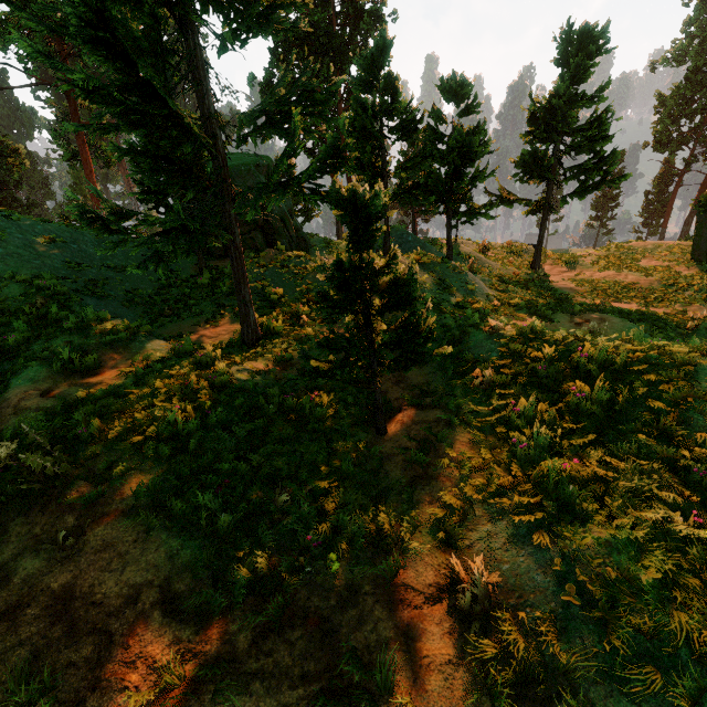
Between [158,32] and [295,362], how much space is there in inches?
242

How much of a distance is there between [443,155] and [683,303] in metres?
11.6

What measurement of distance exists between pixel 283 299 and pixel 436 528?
952 cm

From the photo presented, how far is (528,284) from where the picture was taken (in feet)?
57.8

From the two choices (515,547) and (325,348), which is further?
(325,348)

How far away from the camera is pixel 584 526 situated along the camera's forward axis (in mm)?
3172

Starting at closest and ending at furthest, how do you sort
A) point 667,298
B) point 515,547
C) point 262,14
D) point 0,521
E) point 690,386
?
point 515,547
point 0,521
point 690,386
point 262,14
point 667,298

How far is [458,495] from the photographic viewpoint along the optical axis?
4.18 metres

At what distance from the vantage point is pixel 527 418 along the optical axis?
16.1 feet

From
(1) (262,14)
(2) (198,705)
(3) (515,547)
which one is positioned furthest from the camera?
(1) (262,14)

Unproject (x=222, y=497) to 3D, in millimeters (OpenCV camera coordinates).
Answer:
(-1629, 1794, 4398)

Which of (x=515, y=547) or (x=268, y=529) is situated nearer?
(x=515, y=547)

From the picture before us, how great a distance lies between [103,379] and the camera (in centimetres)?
626

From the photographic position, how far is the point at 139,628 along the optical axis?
308cm

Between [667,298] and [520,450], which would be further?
[667,298]

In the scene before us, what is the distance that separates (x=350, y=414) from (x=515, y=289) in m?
12.4

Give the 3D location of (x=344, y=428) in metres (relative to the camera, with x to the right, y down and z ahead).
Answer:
(-0.16, 1.24, 5.86)

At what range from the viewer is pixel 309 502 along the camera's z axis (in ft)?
14.4

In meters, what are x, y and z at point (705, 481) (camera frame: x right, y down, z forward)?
(3.69, 1.34, 3.71)

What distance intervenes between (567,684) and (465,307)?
32.3 ft

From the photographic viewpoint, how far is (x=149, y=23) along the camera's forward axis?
5254 millimetres

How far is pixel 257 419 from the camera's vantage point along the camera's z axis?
6.03 meters

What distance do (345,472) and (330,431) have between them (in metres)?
1.00
